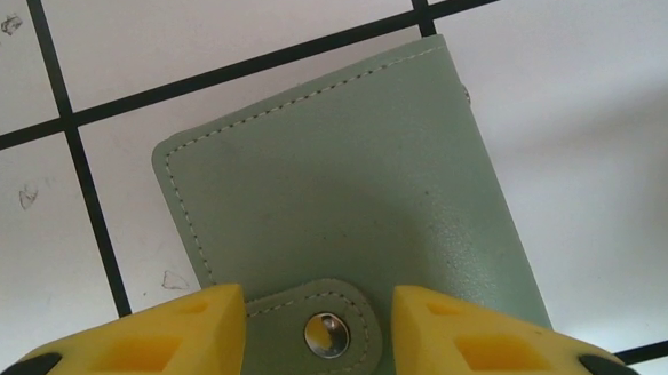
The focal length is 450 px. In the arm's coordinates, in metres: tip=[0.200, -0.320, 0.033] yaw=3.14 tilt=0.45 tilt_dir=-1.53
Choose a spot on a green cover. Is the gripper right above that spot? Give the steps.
Green cover: at (355, 177)
Going straight down, the gripper lands at: (318, 303)
Gap right in the picture: about 0.008 m
Gap up in the picture: about 0.026 m
Picture right, in the arm's axes = (cos(yaw), sin(yaw)) = (cos(3.14), sin(3.14)) = (-1.000, 0.002)
Picture up, in the arm's axes = (-sin(yaw), cos(yaw)) = (-0.002, -1.000)
Move = gap right * picture right + gap up * picture up = 0.008 * (-1.000, 0.002) + 0.026 * (-0.002, -1.000) = (-0.008, -0.026) m
Goal = tip + move = (0.200, -0.320) + (-0.008, -0.026) = (0.192, -0.346) m
Length of the move = sqrt((-0.008)^2 + (-0.026)^2) = 0.027 m
Lined up (within 0.02 m)? 0.027 >= 0.02, so no
